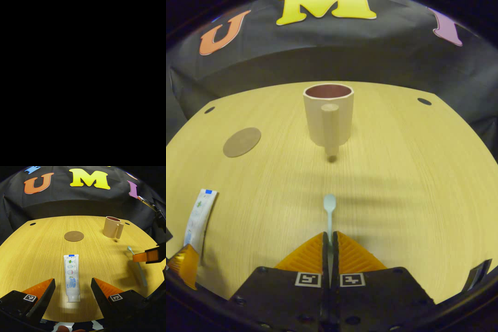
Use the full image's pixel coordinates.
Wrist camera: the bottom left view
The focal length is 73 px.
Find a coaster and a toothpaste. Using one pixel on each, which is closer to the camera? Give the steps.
Coaster: pixel (74, 236), depth ~ 30.1 cm
Toothpaste: pixel (72, 276), depth ~ 15.7 cm
Comparison: 15.7 < 30.1
Closer: toothpaste
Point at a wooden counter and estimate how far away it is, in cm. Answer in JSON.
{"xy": [24, 258], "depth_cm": 21.3}
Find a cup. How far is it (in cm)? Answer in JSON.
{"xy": [111, 227], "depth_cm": 26.1}
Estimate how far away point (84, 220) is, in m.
0.452
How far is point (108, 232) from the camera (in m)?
0.285
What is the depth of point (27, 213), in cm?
47.4
